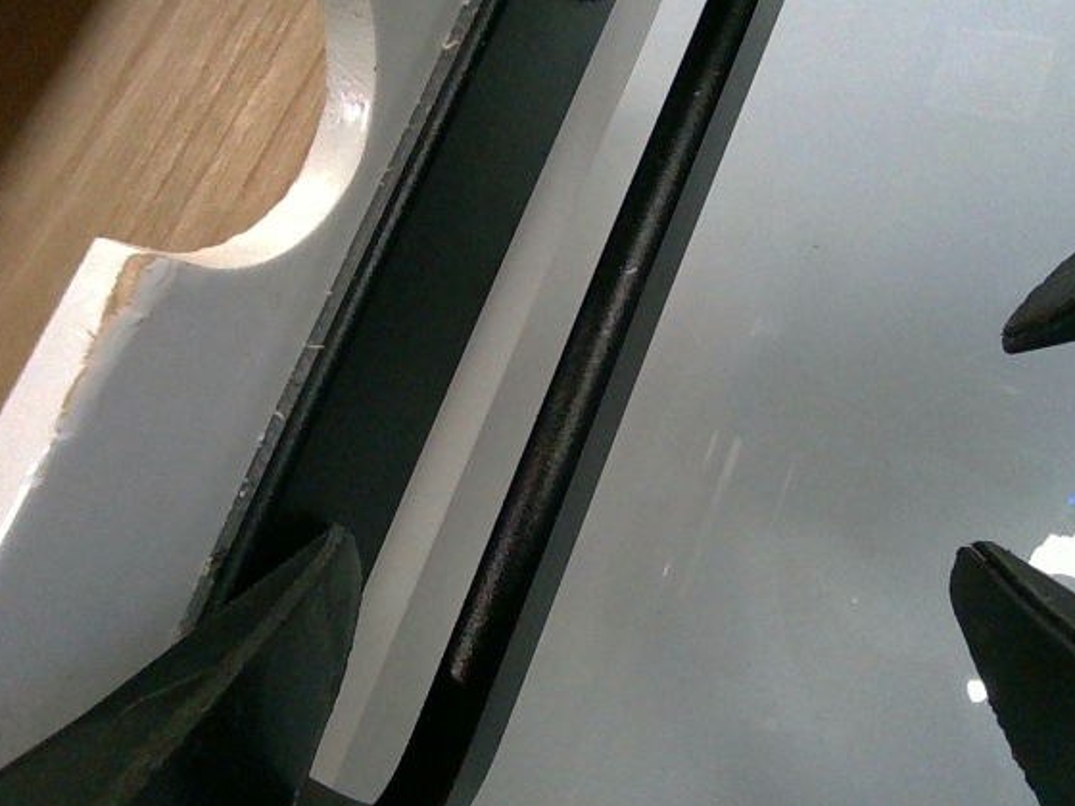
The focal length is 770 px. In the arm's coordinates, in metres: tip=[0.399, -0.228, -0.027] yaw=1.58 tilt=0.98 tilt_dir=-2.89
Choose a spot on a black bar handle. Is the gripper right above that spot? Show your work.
Black bar handle: at (590, 379)
Where the gripper would land: (758, 671)
Gap right in the picture: about 0.000 m
Gap up in the picture: about 0.019 m
Picture right, in the arm's axes = (cos(yaw), sin(yaw)) = (cos(1.58), sin(1.58)) = (-0.009, 1.000)
Picture up, in the arm's axes = (-sin(yaw), cos(yaw)) = (-1.000, -0.009)
Move = gap right * picture right + gap up * picture up = 0.000 * (-0.009, 1.000) + 0.019 * (-1.000, -0.009) = (-0.019, 0.000) m
Target = tip + move = (0.399, -0.228) + (-0.019, 0.000) = (0.380, -0.228) m
Length of the move = sqrt((-0.019)^2 + 0.000^2) = 0.019 m
Lined up (within 0.02 m)? 0.019 < 0.02, so yes
